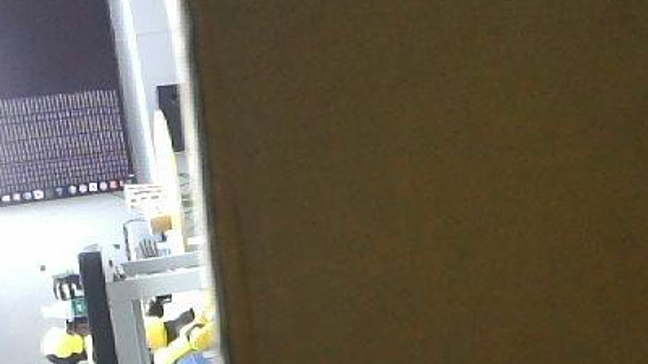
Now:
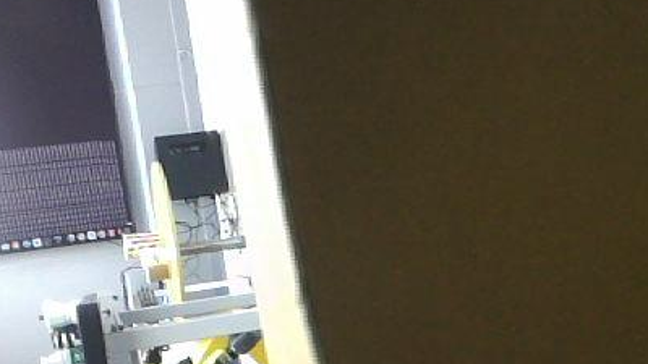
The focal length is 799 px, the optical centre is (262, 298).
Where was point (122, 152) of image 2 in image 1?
[123, 102]
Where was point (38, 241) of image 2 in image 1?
[39, 193]
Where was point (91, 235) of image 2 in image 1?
[93, 187]
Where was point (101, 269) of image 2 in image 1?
[103, 220]
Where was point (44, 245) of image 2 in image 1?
[45, 196]
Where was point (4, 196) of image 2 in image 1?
[4, 147]
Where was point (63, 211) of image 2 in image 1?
[65, 162]
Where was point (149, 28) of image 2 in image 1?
out of view
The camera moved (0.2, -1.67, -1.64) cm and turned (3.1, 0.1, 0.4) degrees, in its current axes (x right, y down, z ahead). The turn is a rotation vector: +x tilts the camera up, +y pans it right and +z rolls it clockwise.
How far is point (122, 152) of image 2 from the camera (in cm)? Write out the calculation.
Match in image 1: (123, 102)
Lens distortion: small
Corrected for the turn = (123, 102) rotated by (-3.1, -0.1, -0.4) degrees = (122, 148)
Shift in y = 148 - 152 = -4 px, too small to triangulate
Estimated depth ≈ 461.4 cm
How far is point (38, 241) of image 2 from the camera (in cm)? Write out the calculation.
Match in image 1: (39, 193)
Lens distortion: small
Corrected for the turn = (39, 193) rotated by (-3.1, -0.1, -0.4) degrees = (38, 238)
Shift in y = 238 - 241 = -3 px, too small to triangulate
Estimated depth ≈ 459.9 cm
